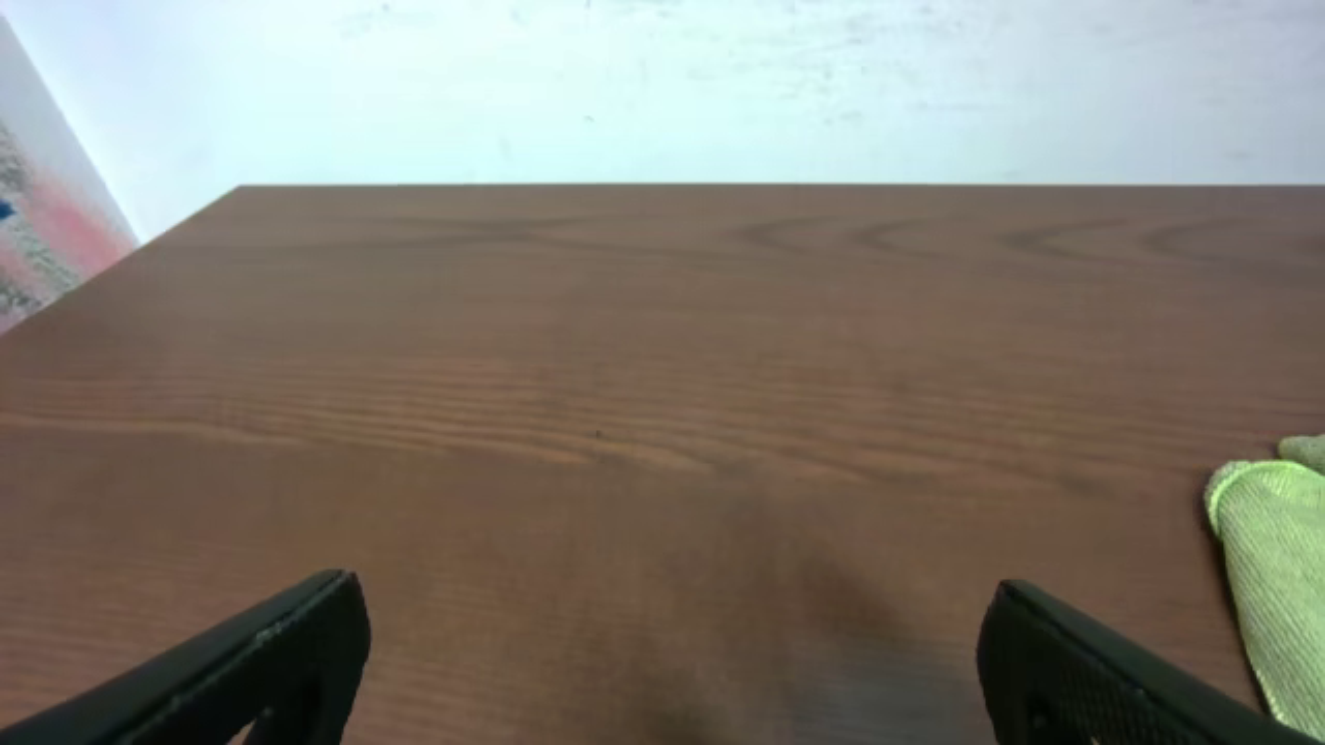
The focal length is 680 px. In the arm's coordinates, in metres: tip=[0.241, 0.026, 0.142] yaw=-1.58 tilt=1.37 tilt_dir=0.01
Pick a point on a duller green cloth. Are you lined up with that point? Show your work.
Duller green cloth: at (1263, 495)
Going straight down, the gripper lands: below the picture
Offset right in the picture ≈ 0.238 m
Offset up in the picture ≈ 0.133 m
Picture right, in the arm's axes = (cos(yaw), sin(yaw)) = (cos(-1.58), sin(-1.58)) = (-0.009, -1.000)
Picture up, in the arm's axes = (-sin(yaw), cos(yaw)) = (1.000, -0.009)
Move = offset right × picture right + offset up × picture up = 0.238 × (-0.009, -1.000) + 0.133 × (1.000, -0.009) = (0.131, -0.239) m
Goal = tip + move = (0.241, 0.026) + (0.131, -0.239) = (0.372, -0.213) m
Distance to move = √(0.131² + (-0.239)²) = 0.273 m
Lined up (within 0.02 m)? 0.273 ≥ 0.02, so no
